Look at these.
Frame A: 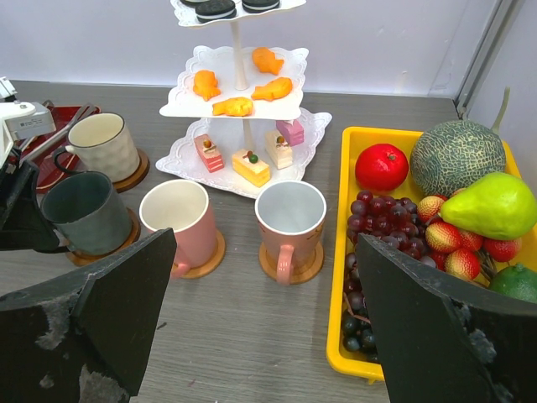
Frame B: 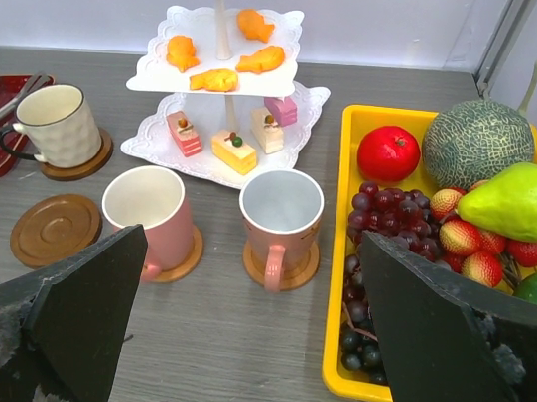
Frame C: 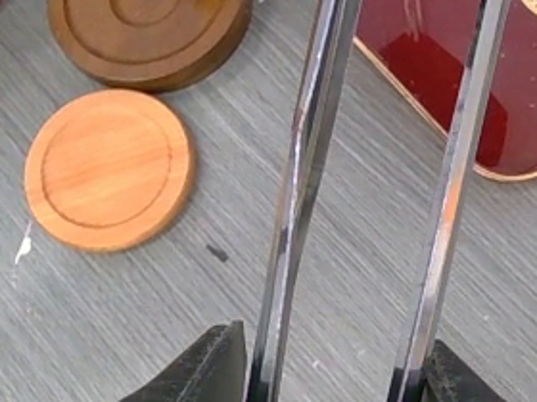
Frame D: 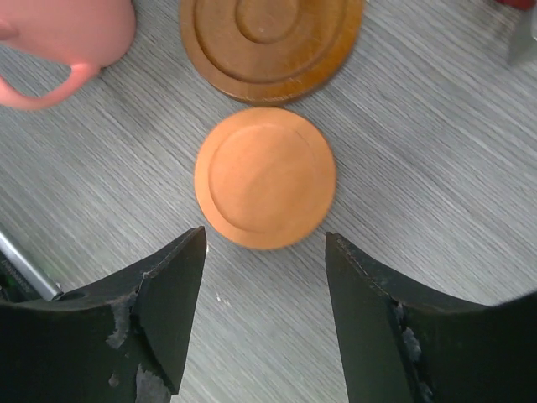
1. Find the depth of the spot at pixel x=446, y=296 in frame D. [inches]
3.0 inches
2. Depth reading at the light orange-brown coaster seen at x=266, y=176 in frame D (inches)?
7.8 inches
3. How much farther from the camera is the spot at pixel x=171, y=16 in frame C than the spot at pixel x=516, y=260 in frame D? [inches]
9.2 inches
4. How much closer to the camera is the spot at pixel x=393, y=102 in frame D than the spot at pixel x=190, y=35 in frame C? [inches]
8.4 inches
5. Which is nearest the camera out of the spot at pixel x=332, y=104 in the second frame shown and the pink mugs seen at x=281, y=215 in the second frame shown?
the pink mugs seen at x=281, y=215 in the second frame shown
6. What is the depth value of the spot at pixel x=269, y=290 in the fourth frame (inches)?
8.3 inches
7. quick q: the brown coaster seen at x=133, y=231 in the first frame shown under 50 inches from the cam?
yes
